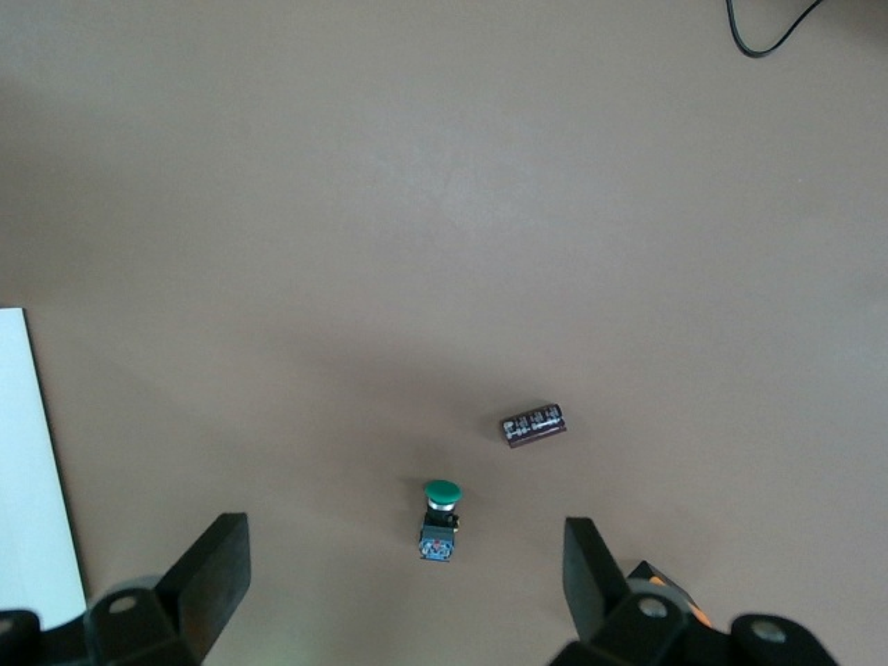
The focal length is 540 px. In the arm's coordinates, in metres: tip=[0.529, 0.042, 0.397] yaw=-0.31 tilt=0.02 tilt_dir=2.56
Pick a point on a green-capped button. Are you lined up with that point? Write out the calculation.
Green-capped button: at (441, 491)
Where the gripper would land: (441, 349)
Error right in the image ≈ 0.000 m
Error up in the image ≈ -0.147 m
Image right, in the arm's axes = (cos(yaw), sin(yaw)) = (cos(-0.31), sin(-0.31)) = (0.952, -0.305)
Image up, in the arm's axes = (-sin(yaw), cos(yaw)) = (0.305, 0.952)
Move = error right · image right + error up · image up = 0.000 · (0.952, -0.305) + (-0.147) · (0.305, 0.952) = (-0.045, -0.140) m
New position = tip + move = (0.529, 0.042) + (-0.045, -0.140) = (0.484, -0.098) m
Distance to move = √((-0.045)² + (-0.140)²) = 0.147 m
Lined up (within 0.02 m)? 0.147 ≥ 0.02, so no
